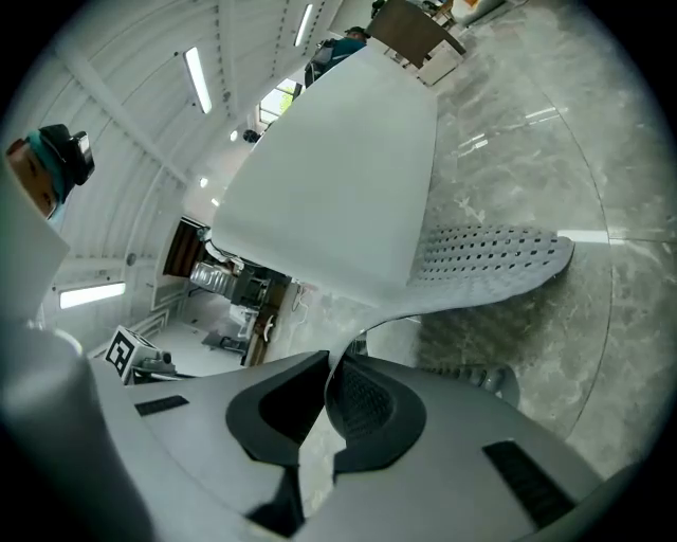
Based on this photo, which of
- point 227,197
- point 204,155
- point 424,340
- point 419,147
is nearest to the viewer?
point 227,197

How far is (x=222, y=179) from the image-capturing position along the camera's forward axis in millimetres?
2569

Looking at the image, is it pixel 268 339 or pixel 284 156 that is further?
pixel 268 339

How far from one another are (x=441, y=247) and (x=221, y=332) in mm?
5217

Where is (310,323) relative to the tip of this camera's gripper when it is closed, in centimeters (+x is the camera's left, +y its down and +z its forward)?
(17.9, 34.3, 106.9)

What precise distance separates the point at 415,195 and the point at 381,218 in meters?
0.202

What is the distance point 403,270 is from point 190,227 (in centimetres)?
439.7

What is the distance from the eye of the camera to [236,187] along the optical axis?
1.012 ft

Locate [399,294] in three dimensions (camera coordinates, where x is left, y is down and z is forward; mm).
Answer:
(-210, 76, 496)

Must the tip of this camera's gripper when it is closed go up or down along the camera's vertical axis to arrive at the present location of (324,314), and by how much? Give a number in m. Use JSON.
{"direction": "down", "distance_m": 0.226}

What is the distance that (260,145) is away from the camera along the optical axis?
318 millimetres

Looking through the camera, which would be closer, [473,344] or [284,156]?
[473,344]

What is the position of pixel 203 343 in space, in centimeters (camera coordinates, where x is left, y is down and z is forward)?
(314.3, 172.9, 299.7)

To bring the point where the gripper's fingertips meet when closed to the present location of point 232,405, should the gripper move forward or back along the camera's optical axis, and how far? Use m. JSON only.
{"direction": "back", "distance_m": 0.064}

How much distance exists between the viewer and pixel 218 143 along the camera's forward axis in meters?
2.417

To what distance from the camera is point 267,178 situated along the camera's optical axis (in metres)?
0.333

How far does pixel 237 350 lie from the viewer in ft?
10.863

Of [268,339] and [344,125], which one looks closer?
[344,125]

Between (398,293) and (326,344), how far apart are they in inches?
21.15

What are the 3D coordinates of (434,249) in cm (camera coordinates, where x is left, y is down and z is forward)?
(-29.1, -6.5, 42.2)

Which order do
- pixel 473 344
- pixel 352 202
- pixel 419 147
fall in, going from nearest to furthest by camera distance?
pixel 473 344 < pixel 352 202 < pixel 419 147

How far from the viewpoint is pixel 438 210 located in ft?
1.565

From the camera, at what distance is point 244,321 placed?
272.3 centimetres

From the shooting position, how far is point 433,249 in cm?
42.8

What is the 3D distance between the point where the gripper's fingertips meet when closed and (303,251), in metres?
0.303

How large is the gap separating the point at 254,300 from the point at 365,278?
2.934m

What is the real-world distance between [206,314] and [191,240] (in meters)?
2.398
